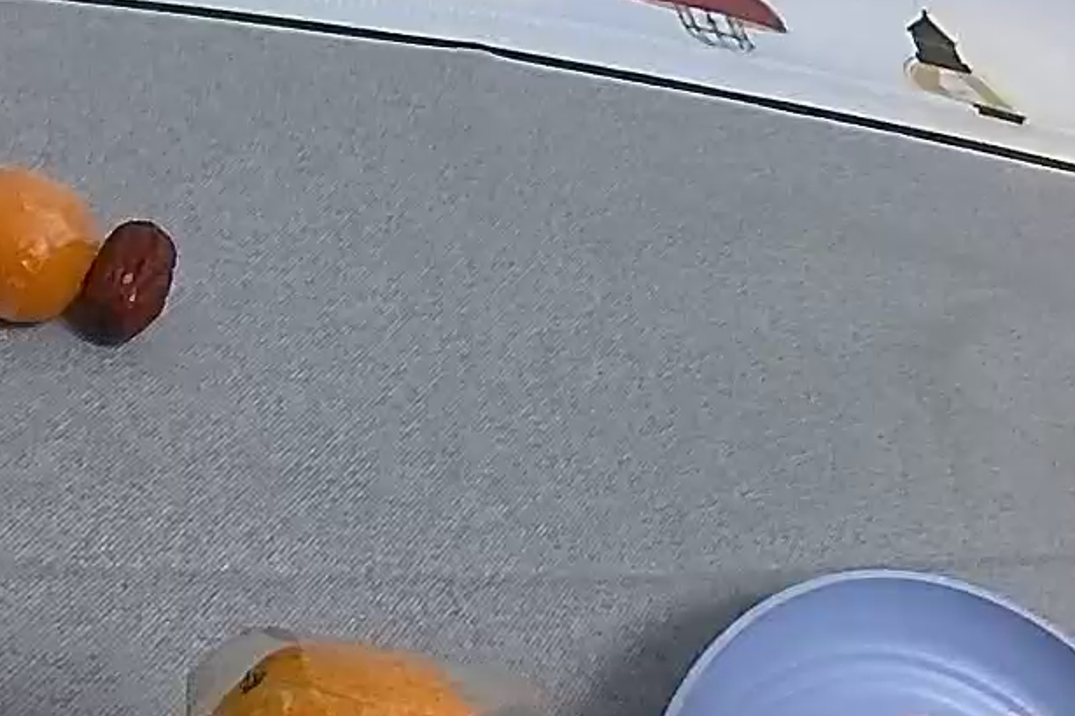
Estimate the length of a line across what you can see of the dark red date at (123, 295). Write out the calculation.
Actual size ~ 3.2 cm
Edges: (99, 344), (158, 226)
Apparent size = sqrt((158 - 99)**2 + (344 - 226)**2) = 132 px
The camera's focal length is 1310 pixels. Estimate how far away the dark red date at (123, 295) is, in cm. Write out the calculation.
Distance from the camera = focal length * actual size / apparent size = 1310 * 3.2 / 132 = 31.8 cm
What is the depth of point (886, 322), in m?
0.417
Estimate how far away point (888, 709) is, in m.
0.311
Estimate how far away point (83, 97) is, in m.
0.366
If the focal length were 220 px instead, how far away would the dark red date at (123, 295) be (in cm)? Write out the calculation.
Distance from the camera = focal length * actual size / apparent size = 220 * 3.2 / 132 = 5.3 cm
